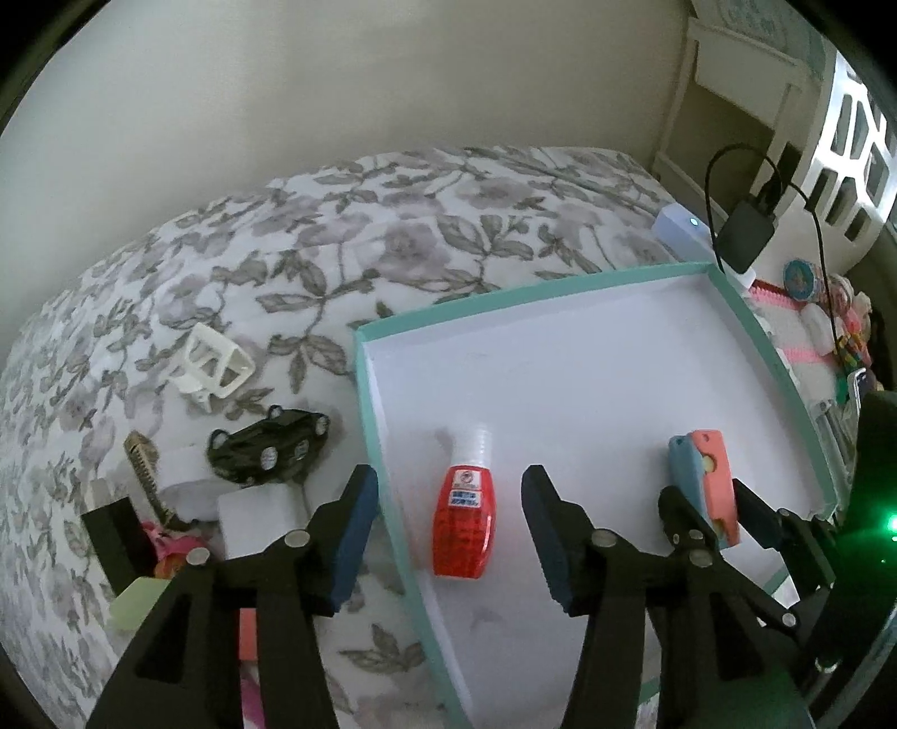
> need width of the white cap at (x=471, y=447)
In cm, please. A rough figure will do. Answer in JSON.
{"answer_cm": 2}
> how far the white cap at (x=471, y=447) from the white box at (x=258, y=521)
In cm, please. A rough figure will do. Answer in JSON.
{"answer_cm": 11}
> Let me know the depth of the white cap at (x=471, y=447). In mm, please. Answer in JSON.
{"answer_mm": 160}
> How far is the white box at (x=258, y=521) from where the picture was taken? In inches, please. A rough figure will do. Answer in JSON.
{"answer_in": 5}
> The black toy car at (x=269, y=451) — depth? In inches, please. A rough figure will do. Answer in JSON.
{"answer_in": 5}
